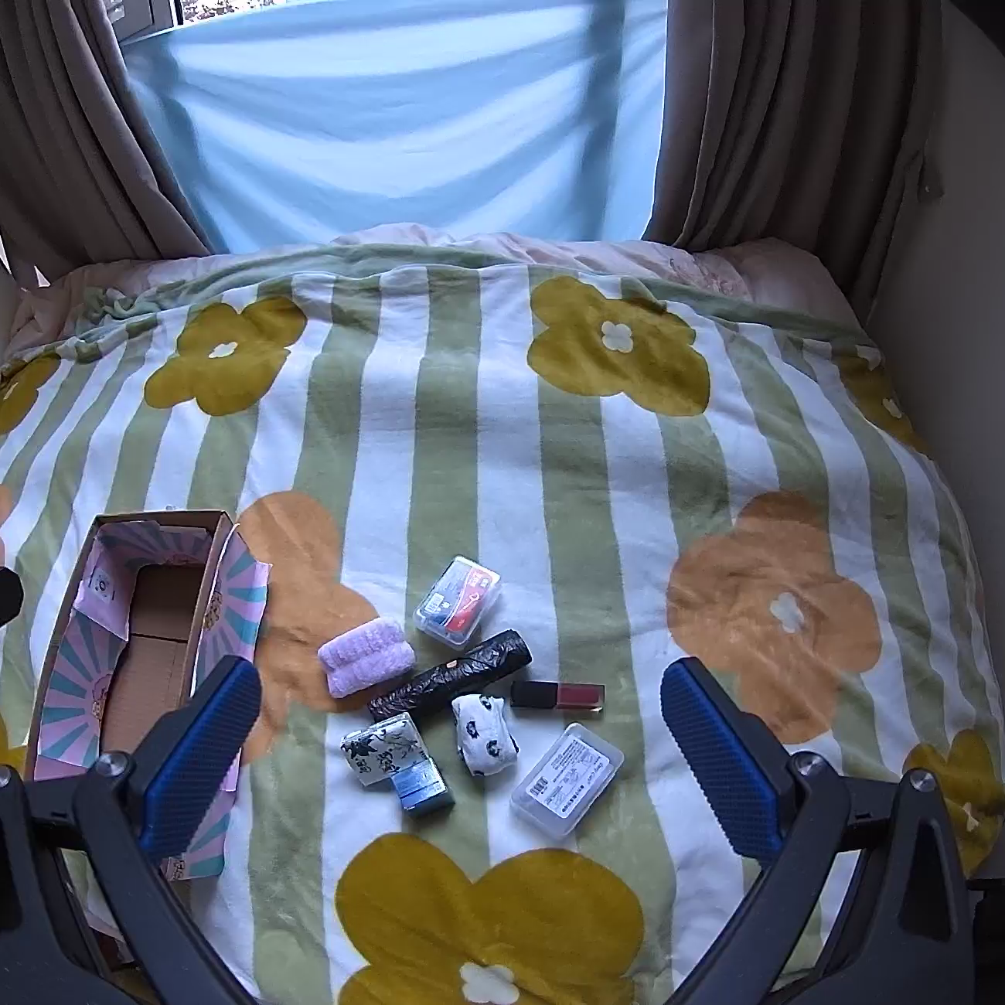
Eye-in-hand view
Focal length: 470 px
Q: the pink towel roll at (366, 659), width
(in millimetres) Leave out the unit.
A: 52
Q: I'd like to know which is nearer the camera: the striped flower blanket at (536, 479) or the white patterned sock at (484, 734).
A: white patterned sock
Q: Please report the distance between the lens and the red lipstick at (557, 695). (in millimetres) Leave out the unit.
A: 386
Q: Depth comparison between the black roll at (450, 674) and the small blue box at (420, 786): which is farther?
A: black roll
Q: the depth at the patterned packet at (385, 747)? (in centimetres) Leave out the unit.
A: 35.0
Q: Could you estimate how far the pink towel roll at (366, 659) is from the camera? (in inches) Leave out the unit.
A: 15.1
